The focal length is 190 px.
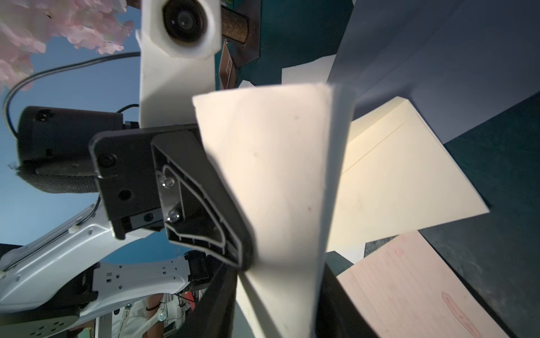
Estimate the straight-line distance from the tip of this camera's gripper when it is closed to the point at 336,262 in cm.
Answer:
21.9

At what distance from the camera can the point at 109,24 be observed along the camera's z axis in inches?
11.42

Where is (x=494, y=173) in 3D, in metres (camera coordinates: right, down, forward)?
(0.179, 0.012, 0.151)

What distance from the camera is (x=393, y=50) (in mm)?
204

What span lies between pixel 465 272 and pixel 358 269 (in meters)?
0.105

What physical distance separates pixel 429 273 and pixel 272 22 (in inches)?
16.95

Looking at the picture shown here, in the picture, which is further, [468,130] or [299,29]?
[299,29]

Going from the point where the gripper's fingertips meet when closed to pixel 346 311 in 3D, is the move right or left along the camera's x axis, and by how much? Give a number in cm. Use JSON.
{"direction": "right", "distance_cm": 2.5}

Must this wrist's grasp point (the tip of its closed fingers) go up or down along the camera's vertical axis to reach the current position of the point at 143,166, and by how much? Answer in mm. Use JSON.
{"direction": "up", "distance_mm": 46}

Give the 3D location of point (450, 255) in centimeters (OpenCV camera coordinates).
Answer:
(16.5, 8.3, 17.3)

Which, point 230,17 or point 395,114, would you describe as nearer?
point 395,114

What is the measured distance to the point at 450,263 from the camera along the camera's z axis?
174 millimetres

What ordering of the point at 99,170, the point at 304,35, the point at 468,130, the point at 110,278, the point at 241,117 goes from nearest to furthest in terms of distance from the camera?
1. the point at 241,117
2. the point at 99,170
3. the point at 468,130
4. the point at 304,35
5. the point at 110,278

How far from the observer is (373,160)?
0.737ft

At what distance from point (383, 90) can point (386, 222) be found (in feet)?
0.458

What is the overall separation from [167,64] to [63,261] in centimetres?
34.5

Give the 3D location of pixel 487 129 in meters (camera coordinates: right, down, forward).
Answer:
(0.176, -0.021, 0.153)

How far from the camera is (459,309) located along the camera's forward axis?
0.170 meters

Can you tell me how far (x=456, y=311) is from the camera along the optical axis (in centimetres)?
17.2

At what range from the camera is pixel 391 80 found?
0.680 ft

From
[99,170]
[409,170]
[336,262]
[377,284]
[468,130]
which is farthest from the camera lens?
[336,262]

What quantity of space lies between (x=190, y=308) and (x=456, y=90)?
0.240 m

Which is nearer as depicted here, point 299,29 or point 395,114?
point 395,114

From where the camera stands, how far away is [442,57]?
0.565ft

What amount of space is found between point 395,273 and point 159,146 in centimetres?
25.9

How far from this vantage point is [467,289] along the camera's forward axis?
6.52 inches

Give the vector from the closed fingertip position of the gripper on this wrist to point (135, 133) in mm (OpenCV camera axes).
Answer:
(-76, -63, 11)
